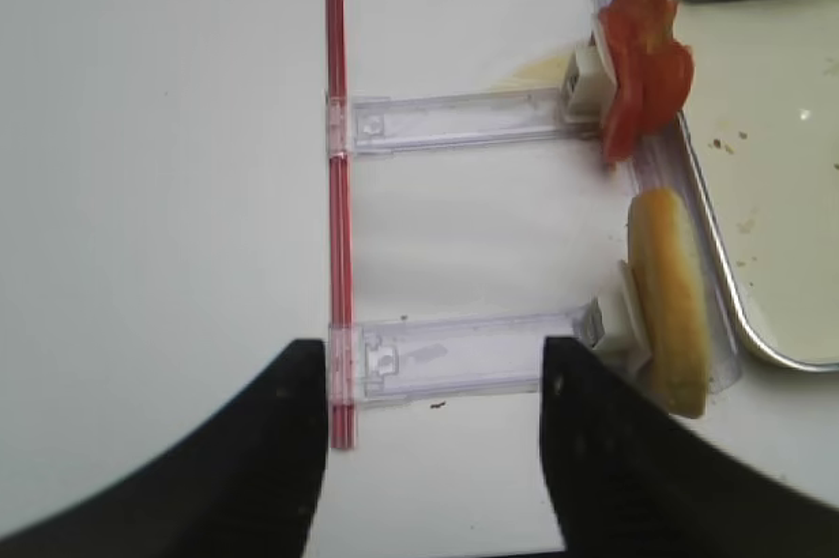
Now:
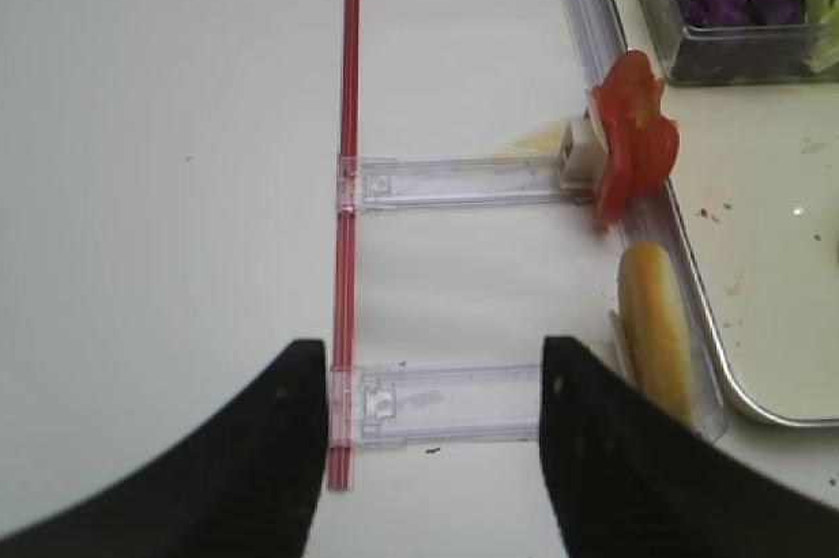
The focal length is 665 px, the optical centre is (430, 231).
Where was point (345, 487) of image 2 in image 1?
[349, 446]
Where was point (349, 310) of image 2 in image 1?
[345, 264]
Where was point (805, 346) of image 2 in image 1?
[822, 284]
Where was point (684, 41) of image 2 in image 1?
out of view
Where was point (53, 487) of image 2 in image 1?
[53, 457]
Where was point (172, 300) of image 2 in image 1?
[160, 258]
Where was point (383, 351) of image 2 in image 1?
[382, 303]
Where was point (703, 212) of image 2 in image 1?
[717, 143]
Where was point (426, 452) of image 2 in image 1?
[431, 407]
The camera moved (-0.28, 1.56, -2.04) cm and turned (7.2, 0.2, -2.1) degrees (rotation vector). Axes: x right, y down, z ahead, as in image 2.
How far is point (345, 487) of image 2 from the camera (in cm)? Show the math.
Match in image 1: (349, 446)
Lens distortion: small
Without the rotation = (349, 446) rotated by (-7.2, -0.2, 2.1) degrees = (333, 539)
Disparity in y = 539 - 487 = 52 px
Pixels from centre = 539 - 231 = 308 px
Depth = (focal length × move down - pixels from centre × move ahead) / disparity = (665 × 1.56 - 308 × (-2.04)) / 52 = (1037.4 - (-628.32)) / 52 = 1665.72 / 52 = 32.0 cm
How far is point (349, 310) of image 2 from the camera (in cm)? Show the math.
Match in image 1: (345, 264)
Lens distortion: small
Without the rotation = (345, 264) rotated by (-7.2, -0.2, 2.1) degrees = (339, 346)
Disparity in y = 346 - 310 = 36 px
Pixels from centre = 346 - 231 = 115 px
Depth = (focal length × move down - pixels from centre × move ahead) / disparity = (665 × 1.56 - 115 × (-2.04)) / 36 = (1037.4 - (-234.6)) / 36 = 1272 / 36 = 35.3 cm
